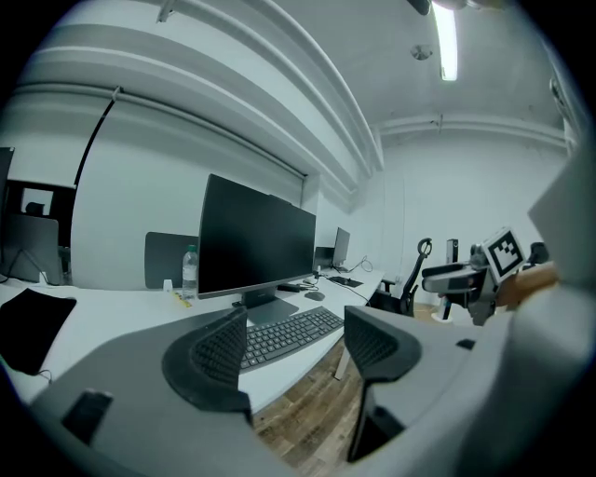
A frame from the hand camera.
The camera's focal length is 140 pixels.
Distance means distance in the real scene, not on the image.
the spot at pixel (416,175) to the spot at pixel (252,226) dist:
2.49 m.
camera depth of the spot at pixel (391,122):
1.55 m.
range to the spot at pixel (228,293):
0.37 m.
3D dist the spot at pixel (325,254) to the spot at pixel (228,293):
1.25 m.
measured distance the spot at pixel (391,122) to the spot at pixel (391,212):
1.42 m.
the spot at pixel (252,226) camera distance:
0.43 m.
